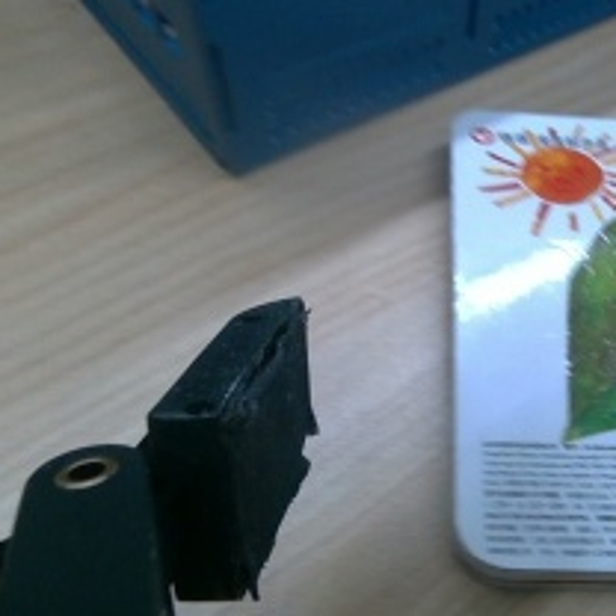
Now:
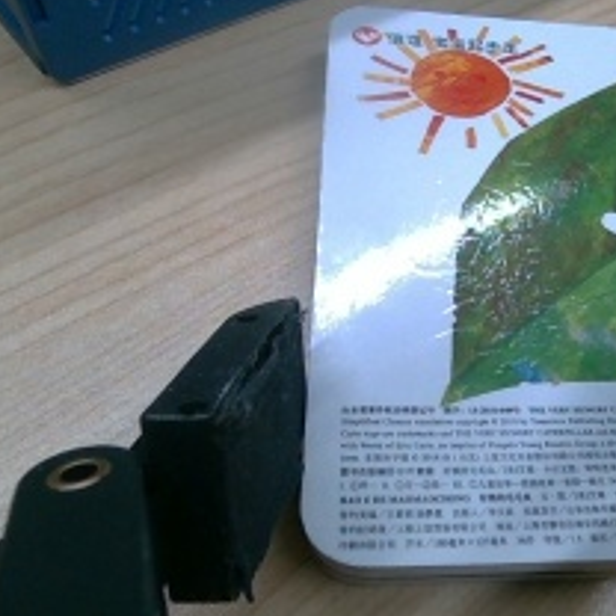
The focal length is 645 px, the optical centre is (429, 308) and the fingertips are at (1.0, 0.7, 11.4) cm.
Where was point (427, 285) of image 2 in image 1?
[545, 345]
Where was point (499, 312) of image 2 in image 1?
[604, 367]
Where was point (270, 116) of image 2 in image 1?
[402, 202]
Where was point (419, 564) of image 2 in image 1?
[550, 568]
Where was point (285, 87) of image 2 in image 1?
[413, 177]
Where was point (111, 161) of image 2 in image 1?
[278, 239]
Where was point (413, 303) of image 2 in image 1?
[533, 359]
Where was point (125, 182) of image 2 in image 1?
[291, 256]
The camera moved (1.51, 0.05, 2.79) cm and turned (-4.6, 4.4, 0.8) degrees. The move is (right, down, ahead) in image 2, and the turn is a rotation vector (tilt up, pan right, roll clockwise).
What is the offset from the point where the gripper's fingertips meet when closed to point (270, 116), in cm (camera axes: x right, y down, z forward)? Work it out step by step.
In image 1: (402, 202)
Lens distortion: small
With the camera's turn undone = (402, 202) rotated by (4.6, -4.4, -0.8) degrees = (349, 148)
Disparity in x = 349 - 270 = 79 px
Pixels from centre = 349 - 429 = -80 px
Depth = (focal length × move right - pixels from centre × move ahead) / disparity = (645 × 1.51 - (-80) × 2.79) / 79 = (973.95 - (-223.2)) / 79 = 1197.15 / 79 = 15.2 cm
Right of the camera = (x - centre x) × depth / focal length = (270 - 429) × 15.2 / 645 = -3.7 cm
Down from the camera = (y - centre y) × depth / focal length = (116 - 308) × 15.2 / 645 = -4.5 cm
Offset = (right, down, depth) - fingertips = (-3.7, -4.5, 15.2) - (1.0, 0.7, 11.4) = (-4.7, -5.2, 3.8) cm
If I closed now, would that point be between the fingertips? no
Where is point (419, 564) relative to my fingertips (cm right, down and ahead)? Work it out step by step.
In image 1: (550, 568)
Lens distortion: small
With the camera's turn undone = (550, 568) rotated by (4.6, -4.4, -0.8) degrees = (500, 506)
Disparity in x = 500 - 419 = 81 px
Pixels from centre = 500 - 429 = 71 px
Depth = (focal length × move right - pixels from centre × move ahead) / disparity = (645 × 1.51 - 71 × 2.79) / 81 = (973.95 - 198.09) / 81 = 775.86 / 81 = 9.6 cm
Right of the camera = (x - centre x) × depth / focal length = (419 - 429) × 9.6 / 645 = -0.1 cm
Down from the camera = (y - centre y) × depth / focal length = (564 - 308) × 9.6 / 645 = 3.8 cm
Offset = (right, down, depth) - fingertips = (-0.1, 3.8, 9.6) - (1.0, 0.7, 11.4) = (-1.1, 3.1, -1.8) cm
If I closed now, would that point be between the fingertips? no
